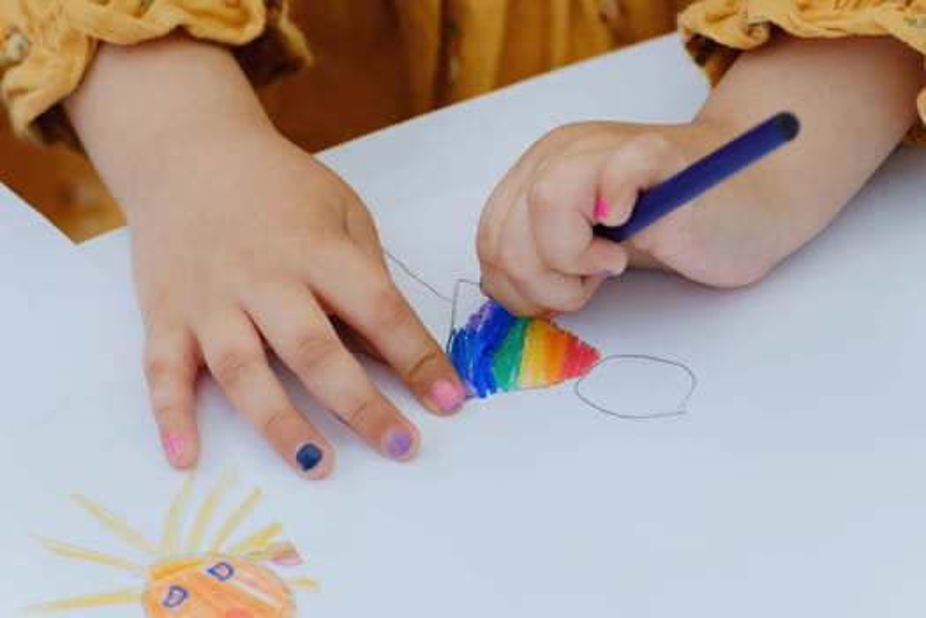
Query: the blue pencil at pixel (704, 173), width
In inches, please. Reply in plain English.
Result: About 0.3 inches.
